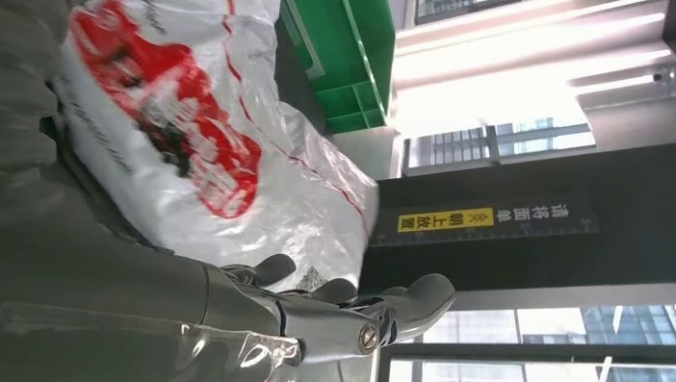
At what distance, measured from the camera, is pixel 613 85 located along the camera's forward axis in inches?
104.30

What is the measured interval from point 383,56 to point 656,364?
2.90m

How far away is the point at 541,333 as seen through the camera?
2.84 m

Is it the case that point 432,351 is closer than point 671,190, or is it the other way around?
point 671,190

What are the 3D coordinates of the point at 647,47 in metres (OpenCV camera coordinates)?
(1.922, -0.892, 2.525)

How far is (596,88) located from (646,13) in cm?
48.1

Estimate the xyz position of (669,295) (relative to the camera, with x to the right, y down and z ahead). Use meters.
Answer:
(0.256, 0.081, 0.317)

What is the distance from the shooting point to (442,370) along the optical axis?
2.92 m

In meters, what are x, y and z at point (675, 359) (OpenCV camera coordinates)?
(2.007, 1.002, 2.449)

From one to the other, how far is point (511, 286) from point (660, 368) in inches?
116.29

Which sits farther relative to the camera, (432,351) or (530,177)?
(432,351)

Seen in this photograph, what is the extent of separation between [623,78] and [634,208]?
287.3 cm

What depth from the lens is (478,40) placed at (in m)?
2.73

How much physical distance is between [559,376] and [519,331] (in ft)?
1.17

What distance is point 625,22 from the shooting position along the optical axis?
246.9 cm

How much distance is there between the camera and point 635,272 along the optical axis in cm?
31.5

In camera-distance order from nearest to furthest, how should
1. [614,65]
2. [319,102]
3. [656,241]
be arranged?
1. [656,241]
2. [319,102]
3. [614,65]

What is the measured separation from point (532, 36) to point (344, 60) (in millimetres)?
2577

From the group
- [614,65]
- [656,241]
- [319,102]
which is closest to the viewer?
[656,241]

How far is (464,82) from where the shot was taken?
9.384 ft

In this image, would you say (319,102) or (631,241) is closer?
(631,241)

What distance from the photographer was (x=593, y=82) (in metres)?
2.68

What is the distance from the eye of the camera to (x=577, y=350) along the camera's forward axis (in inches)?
104.77
